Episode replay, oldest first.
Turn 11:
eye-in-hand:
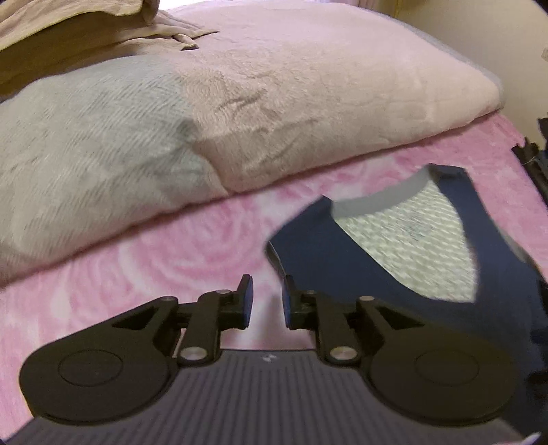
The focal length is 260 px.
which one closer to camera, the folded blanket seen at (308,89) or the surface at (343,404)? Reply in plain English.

The surface at (343,404).

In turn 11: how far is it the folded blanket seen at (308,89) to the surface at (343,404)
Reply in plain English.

approx 23.8 cm

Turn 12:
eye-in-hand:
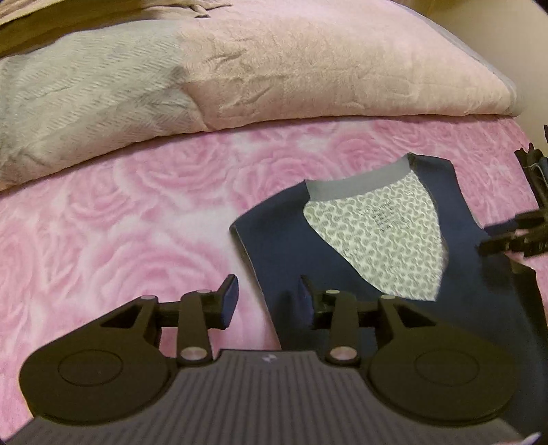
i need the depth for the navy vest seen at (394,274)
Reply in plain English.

It's about 21.7 cm away.

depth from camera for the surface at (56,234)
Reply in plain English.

Approximately 18.4 cm.

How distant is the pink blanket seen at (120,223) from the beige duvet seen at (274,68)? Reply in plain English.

About 21.8 cm, straight-line.

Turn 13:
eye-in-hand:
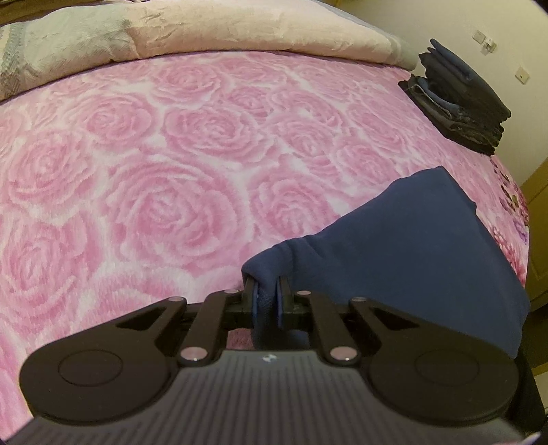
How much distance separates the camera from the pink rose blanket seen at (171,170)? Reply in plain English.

23.1 cm.

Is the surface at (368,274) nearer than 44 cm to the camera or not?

Yes.

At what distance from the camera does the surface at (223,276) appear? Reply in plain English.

Somewhere near 18.6 cm.

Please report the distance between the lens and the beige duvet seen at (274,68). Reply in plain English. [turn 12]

Its depth is about 23.8 cm.

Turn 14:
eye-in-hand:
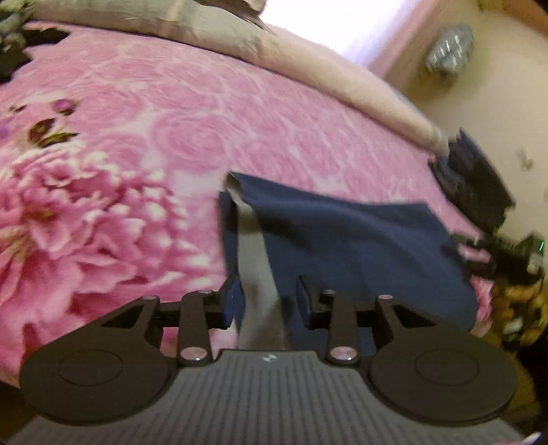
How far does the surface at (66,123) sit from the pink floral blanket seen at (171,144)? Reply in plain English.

Around 13.4 cm, point to point.

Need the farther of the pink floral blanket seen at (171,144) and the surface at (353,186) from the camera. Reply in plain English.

The surface at (353,186) is more distant.

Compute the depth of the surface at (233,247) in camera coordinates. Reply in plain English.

Close to 20.5 cm.

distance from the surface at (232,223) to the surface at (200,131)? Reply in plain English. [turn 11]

Close to 8.0 cm.

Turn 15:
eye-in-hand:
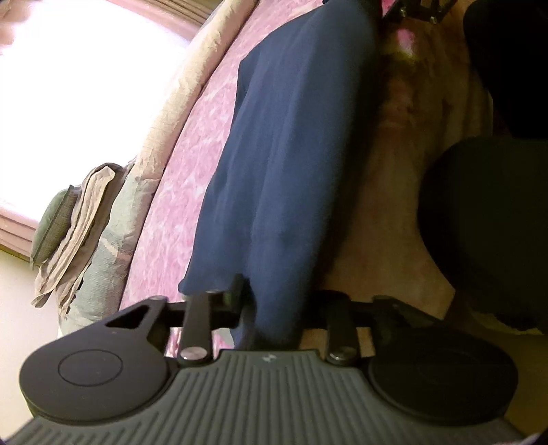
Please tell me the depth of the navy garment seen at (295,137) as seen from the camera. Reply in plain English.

Maybe 10.3 cm.

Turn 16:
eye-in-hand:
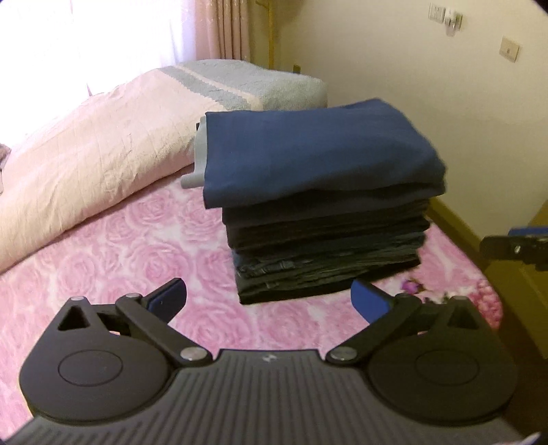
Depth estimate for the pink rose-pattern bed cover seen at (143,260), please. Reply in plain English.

The pink rose-pattern bed cover seen at (143,260) sits about 47.6 cm away.

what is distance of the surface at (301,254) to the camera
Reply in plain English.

The depth is 35.1 cm.

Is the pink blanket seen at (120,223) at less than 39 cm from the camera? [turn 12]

Yes.

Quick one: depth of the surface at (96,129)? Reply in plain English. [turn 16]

The depth is 64.5 cm.

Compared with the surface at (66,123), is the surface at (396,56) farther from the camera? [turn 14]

Yes.

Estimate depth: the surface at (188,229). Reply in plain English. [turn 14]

I'd estimate 20.4 cm.

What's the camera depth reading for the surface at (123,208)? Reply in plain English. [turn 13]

I'd estimate 19.3 cm.

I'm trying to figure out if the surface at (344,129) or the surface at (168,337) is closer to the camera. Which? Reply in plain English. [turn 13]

The surface at (168,337) is closer.

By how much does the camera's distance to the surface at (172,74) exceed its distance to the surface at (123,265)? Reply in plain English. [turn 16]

Roughly 42.8 cm farther from the camera.

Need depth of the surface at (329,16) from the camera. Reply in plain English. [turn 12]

Estimated at 30.2 cm.

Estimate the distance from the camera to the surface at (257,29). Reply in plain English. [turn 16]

It's about 159.8 cm away.

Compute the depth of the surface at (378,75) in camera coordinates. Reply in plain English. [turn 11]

It's roughly 26.2 cm from the lens.

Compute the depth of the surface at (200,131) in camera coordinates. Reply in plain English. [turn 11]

18.0 cm or so.

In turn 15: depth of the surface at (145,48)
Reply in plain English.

Approximately 161.2 cm.

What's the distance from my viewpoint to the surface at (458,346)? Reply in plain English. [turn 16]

Close to 5.2 cm.

